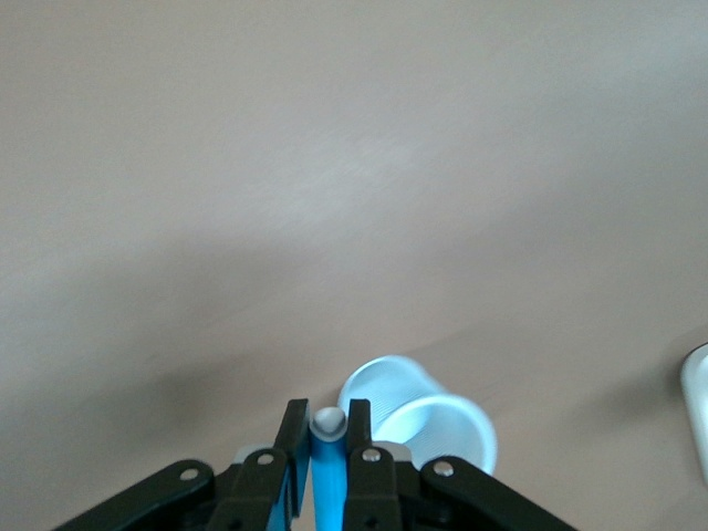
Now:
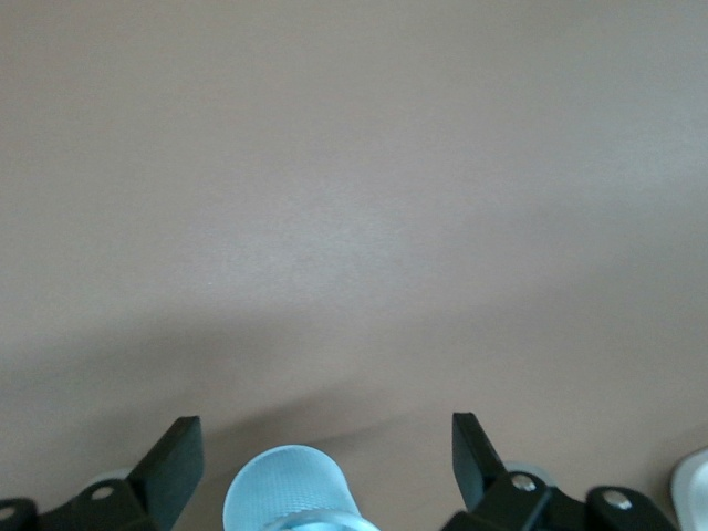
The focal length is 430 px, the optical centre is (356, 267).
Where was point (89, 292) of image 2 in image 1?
[223, 256]
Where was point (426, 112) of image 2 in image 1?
[477, 70]
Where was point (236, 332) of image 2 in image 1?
[337, 277]
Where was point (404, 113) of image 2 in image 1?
[458, 74]
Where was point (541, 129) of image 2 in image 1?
[579, 74]
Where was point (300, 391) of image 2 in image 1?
[391, 317]
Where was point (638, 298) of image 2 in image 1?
[663, 217]
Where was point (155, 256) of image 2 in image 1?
[268, 222]
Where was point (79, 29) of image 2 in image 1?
[179, 33]
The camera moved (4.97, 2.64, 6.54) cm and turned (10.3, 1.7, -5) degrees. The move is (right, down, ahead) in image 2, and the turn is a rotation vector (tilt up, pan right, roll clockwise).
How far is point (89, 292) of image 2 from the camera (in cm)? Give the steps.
In image 1: (223, 256)
Lens distortion: small
With the camera's turn undone = (223, 256) rotated by (-10.3, -1.7, 5) degrees = (206, 322)
Parallax in x = 206 − 89 = 117 px
Pixels from centre = 206 − 356 = -150 px
Depth = (focal length × move right − pixels from centre × move ahead) ÷ parallax = (430 × 4.97 − (-150) × 6.54) ÷ 117 = (2137.1 − (-981)) ÷ 117 = 3118.1 ÷ 117 = 26.7 cm
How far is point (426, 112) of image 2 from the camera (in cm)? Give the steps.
In image 1: (477, 70)
Lens distortion: small
With the camera's turn undone = (477, 70) rotated by (-10.3, -1.7, 5) degrees = (469, 168)
Parallax in y = 168 − 112 = 56 px
Pixels from centre = 168 − 267 = -99 px
Depth = (focal length × move down − pixels from centre × move ahead) ÷ parallax = (430 × 2.64 − (-99) × 6.54) ÷ 56 = (1135.2 − (-647.46)) ÷ 56 = 1782.66 ÷ 56 = 31.8 cm
